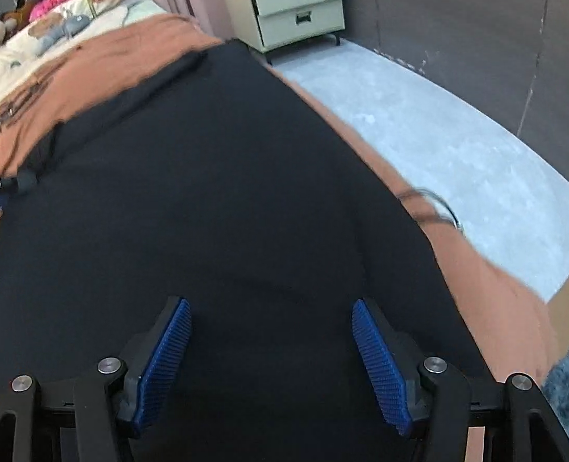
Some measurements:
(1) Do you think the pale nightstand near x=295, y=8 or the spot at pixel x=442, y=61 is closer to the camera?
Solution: the spot at pixel x=442, y=61
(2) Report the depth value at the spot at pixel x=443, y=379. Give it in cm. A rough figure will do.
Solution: approx. 7 centimetres
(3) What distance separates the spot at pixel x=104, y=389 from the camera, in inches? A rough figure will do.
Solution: approx. 3 inches
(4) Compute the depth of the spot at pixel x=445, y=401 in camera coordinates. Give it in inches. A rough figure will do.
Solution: approx. 3 inches
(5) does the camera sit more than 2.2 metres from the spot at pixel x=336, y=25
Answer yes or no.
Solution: no
